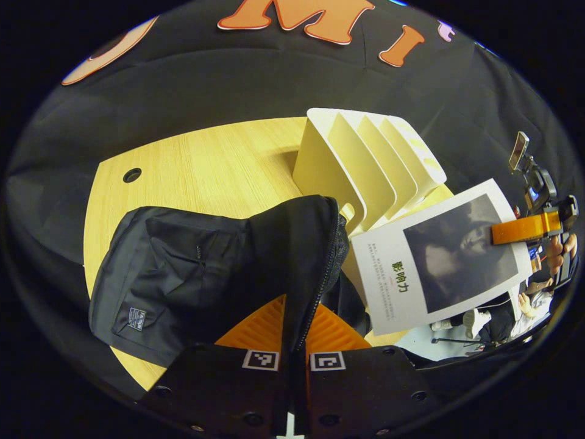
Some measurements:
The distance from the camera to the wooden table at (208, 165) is 45.2 cm.
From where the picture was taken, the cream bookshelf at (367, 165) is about 35.3 cm away.
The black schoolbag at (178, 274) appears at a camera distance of 26.0 cm.
